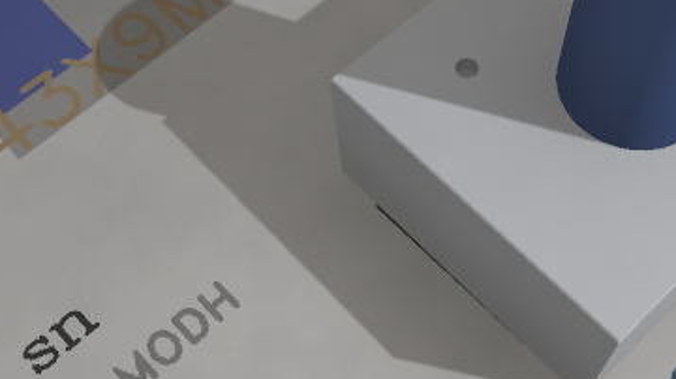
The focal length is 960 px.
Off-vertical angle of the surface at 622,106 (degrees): 0
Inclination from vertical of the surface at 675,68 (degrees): 0
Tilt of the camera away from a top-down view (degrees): 27
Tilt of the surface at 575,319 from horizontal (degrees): 90
